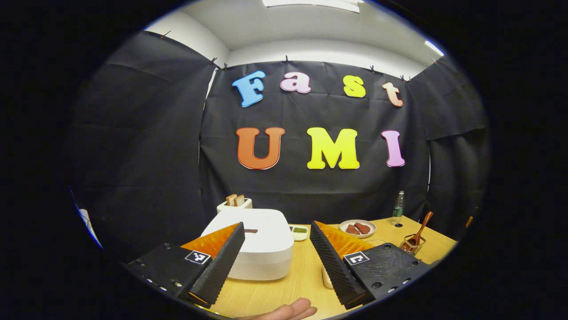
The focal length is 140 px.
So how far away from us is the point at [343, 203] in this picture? 75.8 cm.
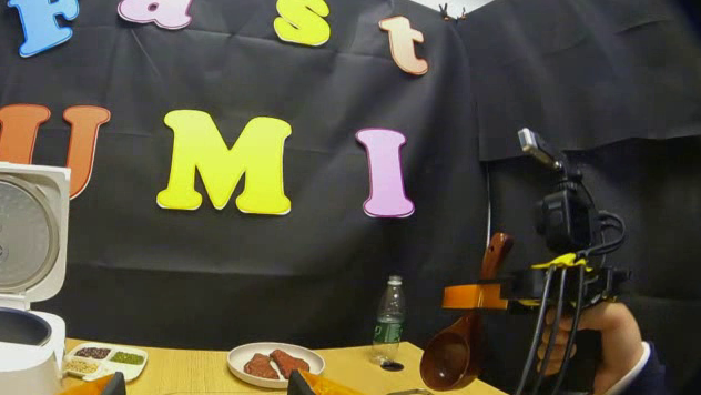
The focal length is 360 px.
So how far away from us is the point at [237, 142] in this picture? 82.3 cm.
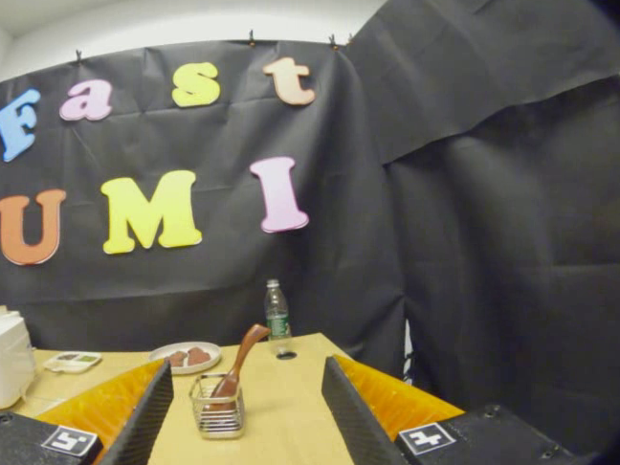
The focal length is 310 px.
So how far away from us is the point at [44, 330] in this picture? 72.9 cm.
